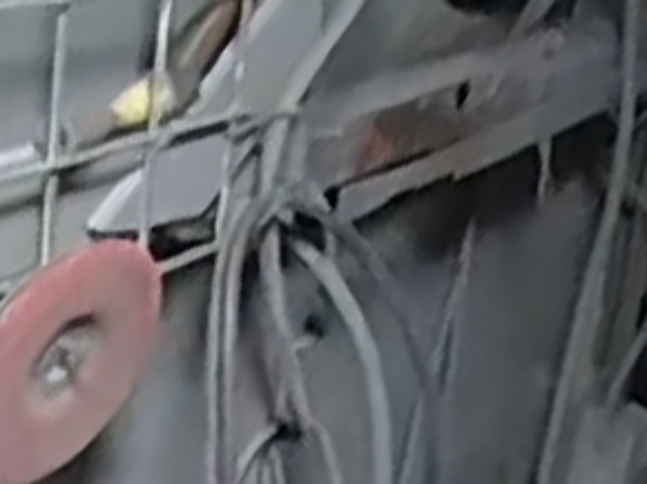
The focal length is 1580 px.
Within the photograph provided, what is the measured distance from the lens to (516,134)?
904mm

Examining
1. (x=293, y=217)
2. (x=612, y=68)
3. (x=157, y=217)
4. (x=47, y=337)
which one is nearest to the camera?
(x=47, y=337)

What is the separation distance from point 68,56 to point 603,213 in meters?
0.667

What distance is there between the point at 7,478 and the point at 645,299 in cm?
77.1

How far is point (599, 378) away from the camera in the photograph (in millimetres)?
1191

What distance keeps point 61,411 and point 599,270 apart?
683 millimetres

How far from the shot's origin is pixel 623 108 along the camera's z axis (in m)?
1.030

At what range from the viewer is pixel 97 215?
1.800ft

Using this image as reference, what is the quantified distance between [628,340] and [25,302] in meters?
0.787

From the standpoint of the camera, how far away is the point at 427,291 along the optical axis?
993mm

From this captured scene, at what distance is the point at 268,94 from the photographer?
0.607 meters

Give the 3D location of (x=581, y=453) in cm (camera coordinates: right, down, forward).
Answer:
(18.8, 15.5, 119.4)

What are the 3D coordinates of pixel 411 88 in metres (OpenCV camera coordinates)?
(0.050, -0.088, 0.914)

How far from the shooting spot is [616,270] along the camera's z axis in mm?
1172

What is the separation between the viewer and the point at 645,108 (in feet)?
3.366

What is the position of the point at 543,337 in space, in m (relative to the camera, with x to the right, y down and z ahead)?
(0.158, 0.069, 1.165)

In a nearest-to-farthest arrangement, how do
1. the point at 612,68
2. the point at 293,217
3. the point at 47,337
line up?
the point at 47,337 → the point at 293,217 → the point at 612,68

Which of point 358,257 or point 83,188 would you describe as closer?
point 83,188

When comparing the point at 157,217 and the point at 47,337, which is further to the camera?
the point at 157,217

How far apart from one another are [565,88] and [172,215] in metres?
0.485

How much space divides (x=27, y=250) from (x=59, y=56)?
2.60 inches

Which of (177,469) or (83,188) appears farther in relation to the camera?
(177,469)

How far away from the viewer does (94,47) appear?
53.9cm
